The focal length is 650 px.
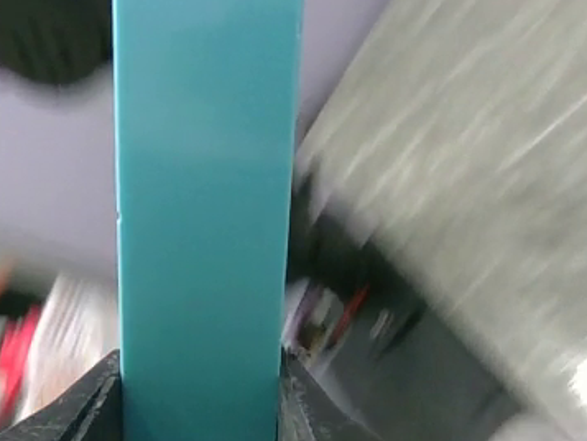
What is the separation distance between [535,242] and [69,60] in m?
0.348

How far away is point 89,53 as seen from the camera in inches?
14.14

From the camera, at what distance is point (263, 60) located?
110 millimetres

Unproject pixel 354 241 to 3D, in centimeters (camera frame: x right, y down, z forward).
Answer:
(5.9, 2.1, 64.9)

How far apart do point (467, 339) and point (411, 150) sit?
214 mm

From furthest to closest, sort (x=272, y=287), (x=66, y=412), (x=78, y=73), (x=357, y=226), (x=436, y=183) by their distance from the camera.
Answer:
(x=357, y=226)
(x=436, y=183)
(x=78, y=73)
(x=272, y=287)
(x=66, y=412)

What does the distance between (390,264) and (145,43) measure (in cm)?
52.0

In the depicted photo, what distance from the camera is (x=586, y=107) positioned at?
0.507m

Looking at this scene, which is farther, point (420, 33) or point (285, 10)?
point (420, 33)

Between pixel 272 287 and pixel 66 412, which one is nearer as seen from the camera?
pixel 66 412

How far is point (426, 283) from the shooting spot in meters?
0.567

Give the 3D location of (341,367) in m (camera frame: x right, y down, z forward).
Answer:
(0.044, 0.139, 0.606)

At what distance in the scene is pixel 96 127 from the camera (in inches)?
29.44

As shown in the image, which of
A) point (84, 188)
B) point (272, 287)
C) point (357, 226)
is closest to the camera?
point (272, 287)

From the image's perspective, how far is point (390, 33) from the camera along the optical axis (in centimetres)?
75.8

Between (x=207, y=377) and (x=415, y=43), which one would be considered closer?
(x=207, y=377)

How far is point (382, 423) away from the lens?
53.8 centimetres

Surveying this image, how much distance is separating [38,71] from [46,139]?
1.296ft

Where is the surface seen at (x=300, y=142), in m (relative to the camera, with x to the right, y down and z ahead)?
(0.007, -0.098, 0.839)

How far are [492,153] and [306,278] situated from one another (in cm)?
18.8

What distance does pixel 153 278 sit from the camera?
11.6 cm

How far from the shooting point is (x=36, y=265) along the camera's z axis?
808 millimetres

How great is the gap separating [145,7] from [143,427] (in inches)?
3.02
